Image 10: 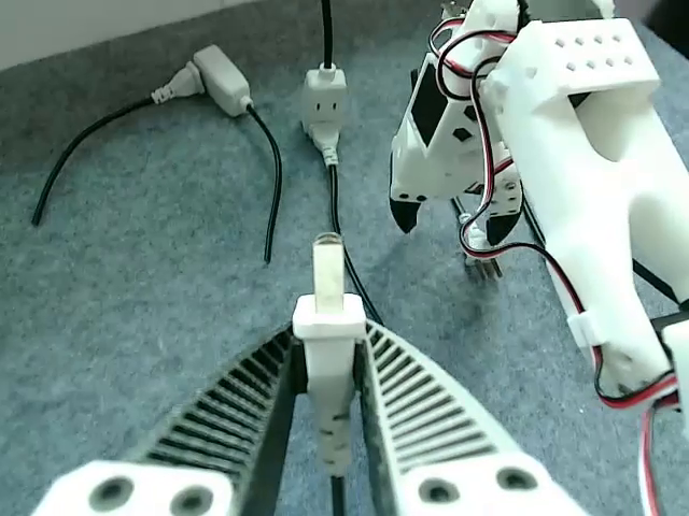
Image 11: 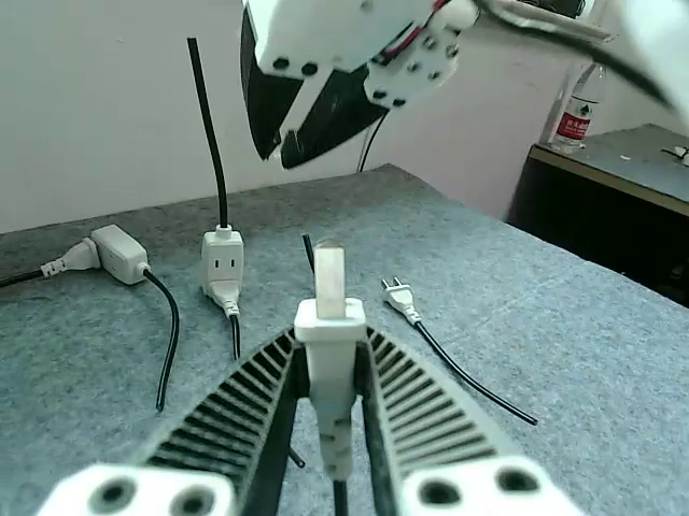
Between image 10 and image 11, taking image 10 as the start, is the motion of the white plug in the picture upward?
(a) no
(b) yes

(a) no

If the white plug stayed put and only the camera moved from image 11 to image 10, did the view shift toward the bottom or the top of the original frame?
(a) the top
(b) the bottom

(b) the bottom

